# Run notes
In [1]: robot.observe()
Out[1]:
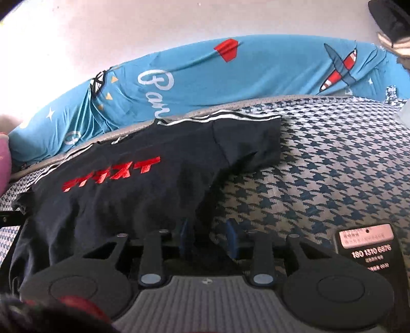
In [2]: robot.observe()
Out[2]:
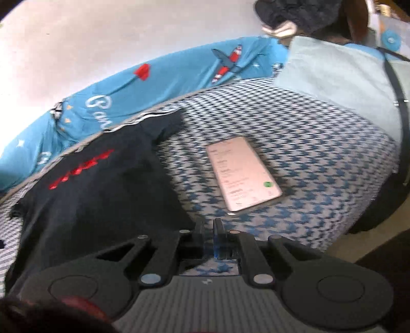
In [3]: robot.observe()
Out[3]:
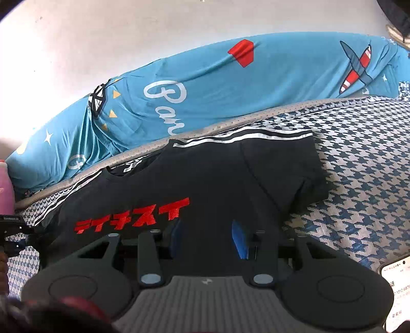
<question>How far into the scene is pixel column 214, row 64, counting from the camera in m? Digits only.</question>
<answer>0.325</answer>
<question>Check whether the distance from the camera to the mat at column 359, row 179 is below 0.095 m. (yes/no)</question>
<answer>no</answer>
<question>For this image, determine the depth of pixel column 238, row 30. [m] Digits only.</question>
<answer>0.354</answer>
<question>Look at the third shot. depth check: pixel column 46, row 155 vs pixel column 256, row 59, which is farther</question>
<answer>pixel column 46, row 155</answer>
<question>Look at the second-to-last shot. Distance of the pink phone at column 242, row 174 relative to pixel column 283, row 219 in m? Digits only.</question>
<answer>0.089</answer>
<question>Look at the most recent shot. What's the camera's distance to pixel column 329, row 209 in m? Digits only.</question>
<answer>0.188</answer>
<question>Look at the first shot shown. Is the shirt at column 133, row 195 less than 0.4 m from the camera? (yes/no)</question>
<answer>yes</answer>
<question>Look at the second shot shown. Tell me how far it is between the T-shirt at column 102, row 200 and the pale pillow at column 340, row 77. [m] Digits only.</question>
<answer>0.602</answer>
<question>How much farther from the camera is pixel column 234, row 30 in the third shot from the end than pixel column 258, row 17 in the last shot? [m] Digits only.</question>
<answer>0.066</answer>
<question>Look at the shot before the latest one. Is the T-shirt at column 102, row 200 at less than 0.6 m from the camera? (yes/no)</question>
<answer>yes</answer>
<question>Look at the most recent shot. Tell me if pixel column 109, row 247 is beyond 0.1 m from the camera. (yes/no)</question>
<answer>no</answer>
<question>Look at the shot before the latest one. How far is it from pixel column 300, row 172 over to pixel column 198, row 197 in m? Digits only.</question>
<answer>0.158</answer>
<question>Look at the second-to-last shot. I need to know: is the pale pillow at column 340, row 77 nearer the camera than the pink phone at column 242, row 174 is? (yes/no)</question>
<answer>no</answer>
